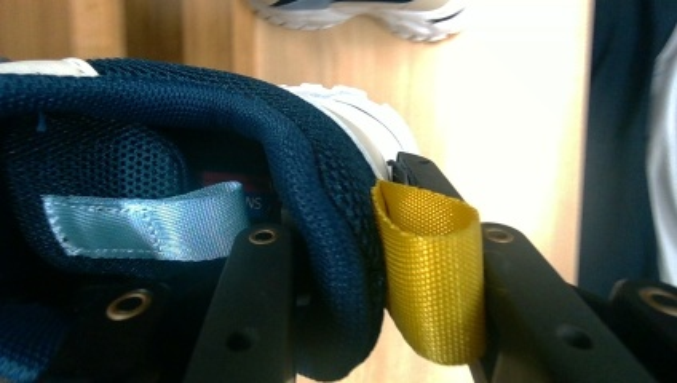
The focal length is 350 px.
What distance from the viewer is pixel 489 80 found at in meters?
0.324

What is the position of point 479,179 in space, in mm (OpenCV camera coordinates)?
(135, -12, 332)

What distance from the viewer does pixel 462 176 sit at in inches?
13.14

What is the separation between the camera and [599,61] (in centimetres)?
35.8

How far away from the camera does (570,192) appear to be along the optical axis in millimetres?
321

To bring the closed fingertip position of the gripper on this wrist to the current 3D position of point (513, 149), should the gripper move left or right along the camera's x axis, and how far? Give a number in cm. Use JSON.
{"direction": "right", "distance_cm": 15.5}

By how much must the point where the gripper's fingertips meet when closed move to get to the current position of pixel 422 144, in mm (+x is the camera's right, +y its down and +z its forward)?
(71, -48, 225)

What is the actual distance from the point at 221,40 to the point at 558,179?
0.358m

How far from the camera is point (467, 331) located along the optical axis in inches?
2.65

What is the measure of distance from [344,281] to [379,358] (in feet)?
1.060

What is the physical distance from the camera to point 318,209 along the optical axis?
0.079 m

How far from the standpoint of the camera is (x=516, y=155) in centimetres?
32.6

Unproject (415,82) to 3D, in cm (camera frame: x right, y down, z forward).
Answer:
(7.4, -10.6, 33.3)

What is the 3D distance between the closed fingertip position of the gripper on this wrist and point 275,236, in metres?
0.041

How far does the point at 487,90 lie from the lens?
325 millimetres

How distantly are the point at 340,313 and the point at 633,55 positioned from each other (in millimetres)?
450

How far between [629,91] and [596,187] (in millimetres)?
108

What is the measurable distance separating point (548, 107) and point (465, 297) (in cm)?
31.9

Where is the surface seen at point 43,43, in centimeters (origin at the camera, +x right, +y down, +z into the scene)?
(-15.0, -7.5, 17.5)

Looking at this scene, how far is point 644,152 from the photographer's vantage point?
344 millimetres

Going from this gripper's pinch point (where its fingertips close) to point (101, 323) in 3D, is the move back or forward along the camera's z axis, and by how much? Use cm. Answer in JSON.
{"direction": "back", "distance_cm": 5.5}

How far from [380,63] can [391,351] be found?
0.290 meters
